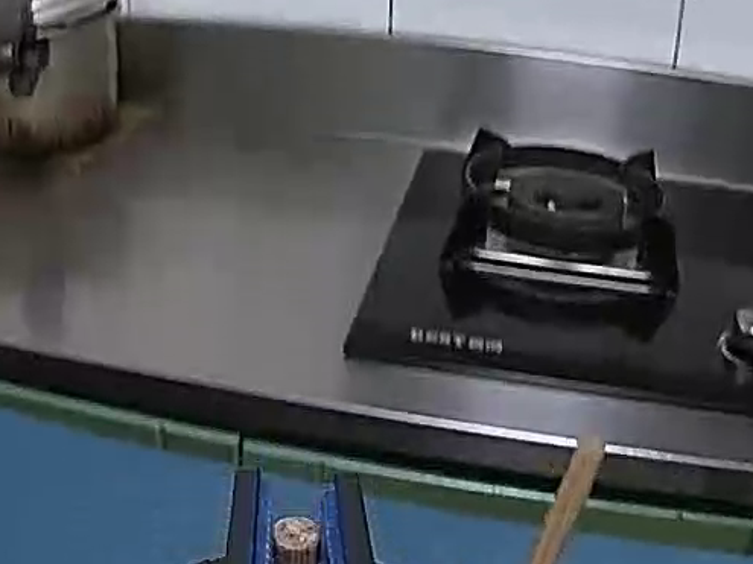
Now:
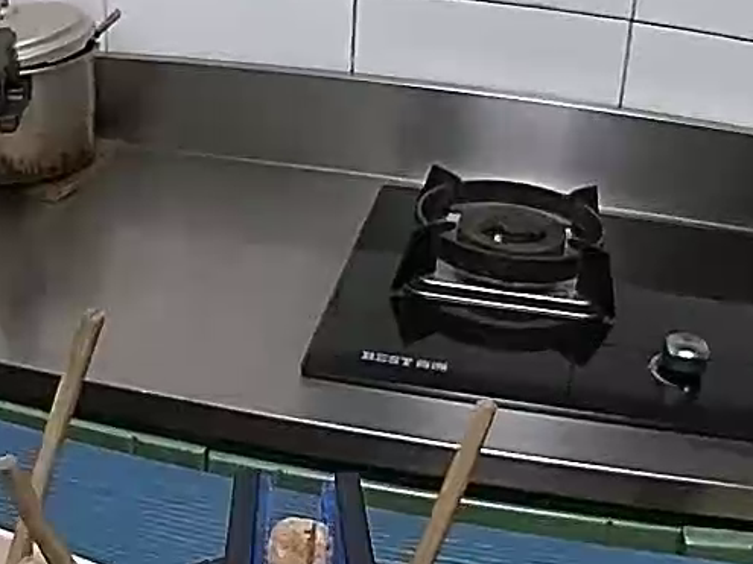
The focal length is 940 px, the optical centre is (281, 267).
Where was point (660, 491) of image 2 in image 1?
[730, 481]
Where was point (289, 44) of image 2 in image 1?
[323, 3]
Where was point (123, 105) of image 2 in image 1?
[148, 70]
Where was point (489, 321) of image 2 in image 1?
[544, 296]
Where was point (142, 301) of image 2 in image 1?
[171, 279]
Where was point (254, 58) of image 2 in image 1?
[286, 18]
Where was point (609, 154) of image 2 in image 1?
[665, 118]
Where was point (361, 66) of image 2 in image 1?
[401, 25]
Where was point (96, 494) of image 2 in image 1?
[119, 495]
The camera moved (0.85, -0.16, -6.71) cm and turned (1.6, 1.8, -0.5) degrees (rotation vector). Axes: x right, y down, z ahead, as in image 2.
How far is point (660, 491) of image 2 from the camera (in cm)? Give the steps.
In image 1: (730, 481)
Lens distortion: too large to triangulate
Estimated depth ≈ 64.9 cm
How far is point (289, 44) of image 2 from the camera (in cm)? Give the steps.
In image 1: (323, 3)
Lens distortion: too large to triangulate
Estimated depth ≈ 113.8 cm
